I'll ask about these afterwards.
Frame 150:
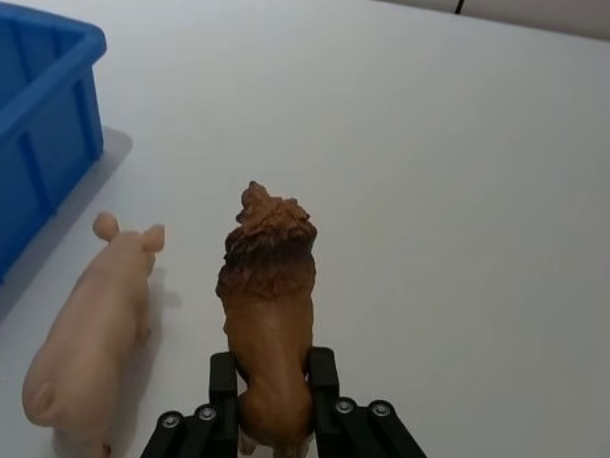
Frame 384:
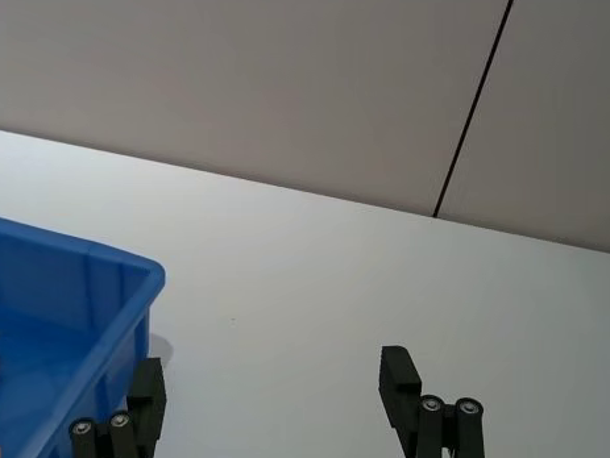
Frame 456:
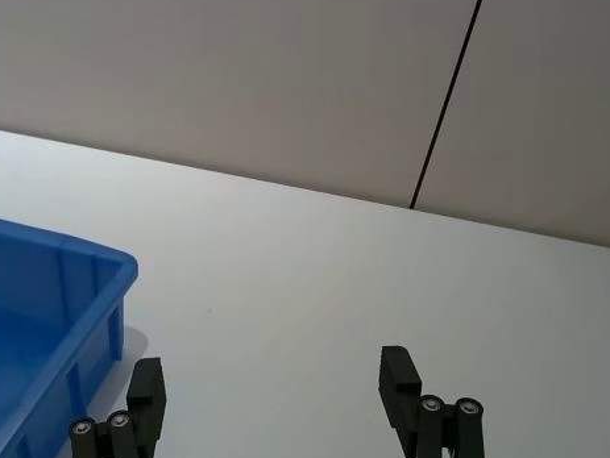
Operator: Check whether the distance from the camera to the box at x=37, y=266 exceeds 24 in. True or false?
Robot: False.
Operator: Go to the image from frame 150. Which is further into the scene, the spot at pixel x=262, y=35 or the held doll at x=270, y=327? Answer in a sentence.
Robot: Between the spot at pixel x=262, y=35 and the held doll at x=270, y=327, the greater distance from the camera belongs to the spot at pixel x=262, y=35.
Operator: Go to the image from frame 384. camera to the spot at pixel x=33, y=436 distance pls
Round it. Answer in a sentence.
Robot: The camera sees the spot at pixel x=33, y=436 at a depth of 8 in.
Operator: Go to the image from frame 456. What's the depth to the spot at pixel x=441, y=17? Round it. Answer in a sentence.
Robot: The spot at pixel x=441, y=17 lies at roughly 19 in from the camera.
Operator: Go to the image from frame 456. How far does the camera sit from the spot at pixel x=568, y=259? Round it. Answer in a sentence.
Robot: The spot at pixel x=568, y=259 lies at roughly 21 in from the camera.
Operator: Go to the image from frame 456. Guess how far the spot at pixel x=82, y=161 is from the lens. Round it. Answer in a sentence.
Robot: The spot at pixel x=82, y=161 lies at roughly 21 in from the camera.
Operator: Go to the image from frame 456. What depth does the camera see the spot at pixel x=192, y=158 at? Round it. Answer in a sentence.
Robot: Along the camera's viewing axis, the spot at pixel x=192, y=158 is 22 in out.
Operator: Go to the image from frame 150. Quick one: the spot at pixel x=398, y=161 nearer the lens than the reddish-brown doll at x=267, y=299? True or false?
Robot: False.
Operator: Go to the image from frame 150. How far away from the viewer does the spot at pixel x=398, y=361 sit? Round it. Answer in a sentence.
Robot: The spot at pixel x=398, y=361 lies at roughly 9 in from the camera.
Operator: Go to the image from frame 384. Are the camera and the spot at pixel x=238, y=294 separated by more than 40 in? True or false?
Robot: False.
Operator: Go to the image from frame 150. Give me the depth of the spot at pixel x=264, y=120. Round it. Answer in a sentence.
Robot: The estimated depth of the spot at pixel x=264, y=120 from the camera is 14 in.
